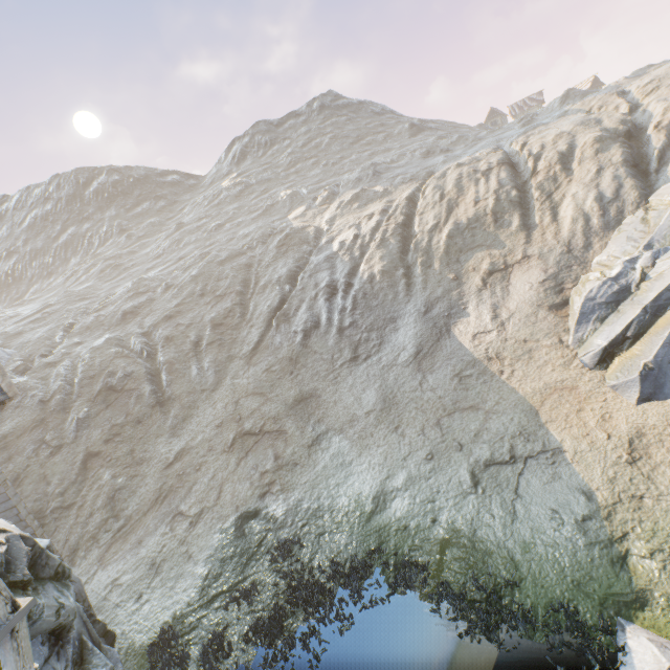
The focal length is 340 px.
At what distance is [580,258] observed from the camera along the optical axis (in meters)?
19.0

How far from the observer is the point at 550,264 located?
19.8 meters

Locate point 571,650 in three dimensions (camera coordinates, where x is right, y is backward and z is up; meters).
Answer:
(5.35, -7.60, -7.16)

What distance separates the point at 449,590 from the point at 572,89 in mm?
68194

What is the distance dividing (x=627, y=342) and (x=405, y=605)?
510 inches

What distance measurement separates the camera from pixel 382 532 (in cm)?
1216

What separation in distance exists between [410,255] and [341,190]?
92.1 ft

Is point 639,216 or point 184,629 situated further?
point 639,216

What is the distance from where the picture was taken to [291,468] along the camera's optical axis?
16391mm

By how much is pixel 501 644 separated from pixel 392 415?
9.68 m

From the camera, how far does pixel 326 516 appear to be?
13586 mm

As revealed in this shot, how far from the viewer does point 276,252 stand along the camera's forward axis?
3819 centimetres

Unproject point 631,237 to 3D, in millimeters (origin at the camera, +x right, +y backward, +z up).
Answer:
(15310, -17281, 5049)

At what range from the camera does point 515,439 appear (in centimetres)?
1309

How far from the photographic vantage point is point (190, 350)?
27.9 m

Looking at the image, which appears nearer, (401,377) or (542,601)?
(542,601)

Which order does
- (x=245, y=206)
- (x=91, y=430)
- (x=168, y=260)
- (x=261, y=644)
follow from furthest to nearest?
1. (x=245, y=206)
2. (x=168, y=260)
3. (x=91, y=430)
4. (x=261, y=644)

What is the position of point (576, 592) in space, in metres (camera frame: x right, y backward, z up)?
(6.11, -8.48, -6.51)

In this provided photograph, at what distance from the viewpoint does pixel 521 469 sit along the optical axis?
39.3 ft

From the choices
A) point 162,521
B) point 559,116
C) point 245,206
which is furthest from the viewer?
point 245,206

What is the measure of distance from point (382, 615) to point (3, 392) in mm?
10868

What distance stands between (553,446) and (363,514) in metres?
7.48

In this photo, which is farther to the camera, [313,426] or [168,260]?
[168,260]
